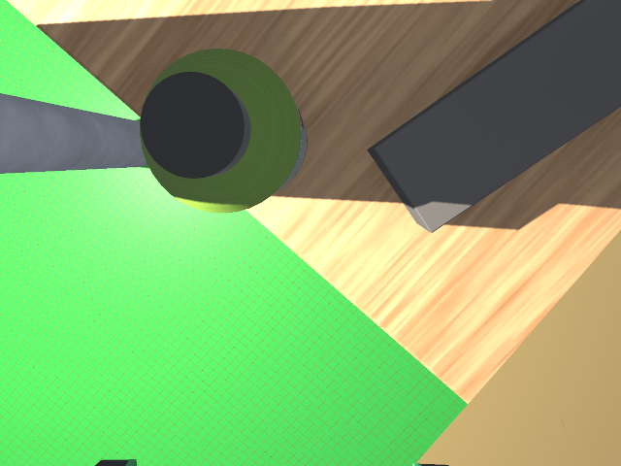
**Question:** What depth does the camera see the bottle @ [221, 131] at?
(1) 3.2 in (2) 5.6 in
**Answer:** 2

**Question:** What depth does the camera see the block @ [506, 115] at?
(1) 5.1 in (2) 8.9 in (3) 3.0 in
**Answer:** 2

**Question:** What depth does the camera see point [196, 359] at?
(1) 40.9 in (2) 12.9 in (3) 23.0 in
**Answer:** 1

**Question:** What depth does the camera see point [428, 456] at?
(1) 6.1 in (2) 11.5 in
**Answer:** 2

